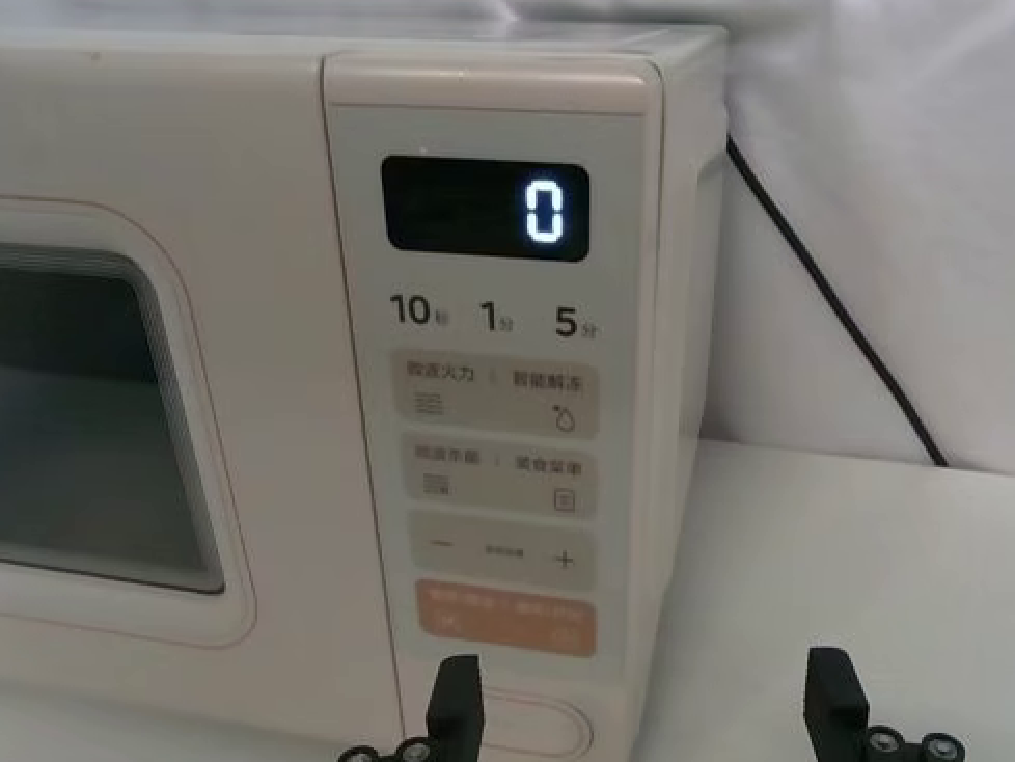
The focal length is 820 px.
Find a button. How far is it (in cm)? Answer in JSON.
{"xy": [451, 545], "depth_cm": 25.0}
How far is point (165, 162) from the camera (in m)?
0.212
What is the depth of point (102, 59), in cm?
20.4
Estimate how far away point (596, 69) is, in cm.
18.5
